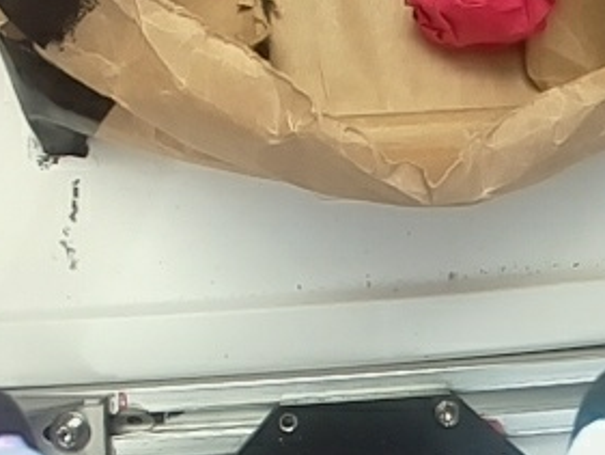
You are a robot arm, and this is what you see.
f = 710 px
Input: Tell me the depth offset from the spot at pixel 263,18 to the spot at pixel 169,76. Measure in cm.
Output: -9.5
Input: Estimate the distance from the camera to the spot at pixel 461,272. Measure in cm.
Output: 28.3
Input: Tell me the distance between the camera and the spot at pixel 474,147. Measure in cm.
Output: 15.7
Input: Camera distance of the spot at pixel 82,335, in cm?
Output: 28.3
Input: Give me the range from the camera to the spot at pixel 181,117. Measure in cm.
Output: 17.2
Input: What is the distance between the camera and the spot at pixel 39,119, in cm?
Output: 25.9
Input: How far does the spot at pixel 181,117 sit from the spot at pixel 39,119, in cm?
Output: 11.1
